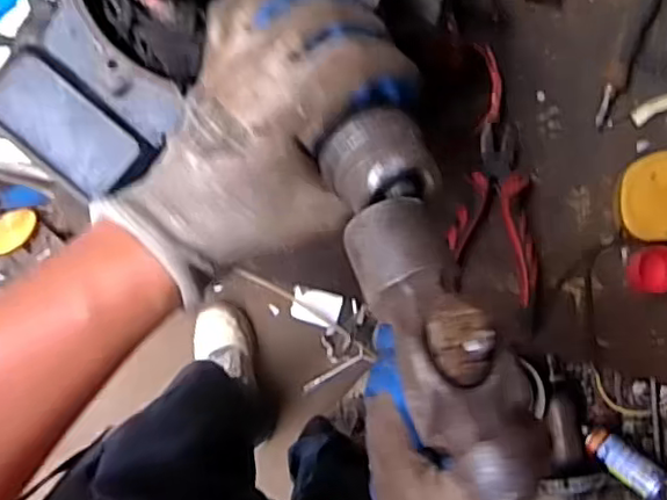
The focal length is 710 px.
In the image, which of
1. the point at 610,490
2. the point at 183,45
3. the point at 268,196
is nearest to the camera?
the point at 268,196

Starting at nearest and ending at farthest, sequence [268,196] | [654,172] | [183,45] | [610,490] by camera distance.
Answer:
[268,196], [183,45], [654,172], [610,490]

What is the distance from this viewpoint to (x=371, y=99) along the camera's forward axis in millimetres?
297

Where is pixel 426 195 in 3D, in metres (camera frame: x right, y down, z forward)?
(0.042, -0.023, 0.309)

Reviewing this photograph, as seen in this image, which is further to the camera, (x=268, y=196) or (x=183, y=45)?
(x=183, y=45)

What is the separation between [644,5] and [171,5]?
1.167 ft

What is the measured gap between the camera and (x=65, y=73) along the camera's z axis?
38.7 cm

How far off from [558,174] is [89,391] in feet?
1.247

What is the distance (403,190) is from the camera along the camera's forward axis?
0.300 m

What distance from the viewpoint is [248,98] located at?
296 millimetres

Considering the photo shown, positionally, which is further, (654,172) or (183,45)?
(654,172)

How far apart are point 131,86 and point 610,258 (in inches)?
14.15

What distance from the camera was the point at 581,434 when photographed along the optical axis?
115.9 cm

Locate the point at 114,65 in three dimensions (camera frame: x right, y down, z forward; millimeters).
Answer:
(-103, -88, 384)

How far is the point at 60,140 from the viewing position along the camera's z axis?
1.252 ft

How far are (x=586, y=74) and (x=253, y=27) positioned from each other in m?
0.322

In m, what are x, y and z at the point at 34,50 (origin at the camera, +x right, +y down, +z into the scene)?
(-0.141, -0.095, 0.393)

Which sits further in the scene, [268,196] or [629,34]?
[629,34]

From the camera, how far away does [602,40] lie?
53.6 cm

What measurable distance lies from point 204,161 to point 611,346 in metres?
0.362

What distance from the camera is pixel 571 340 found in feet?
1.756

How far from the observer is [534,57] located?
0.553 meters

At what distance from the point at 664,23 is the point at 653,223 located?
0.529ft
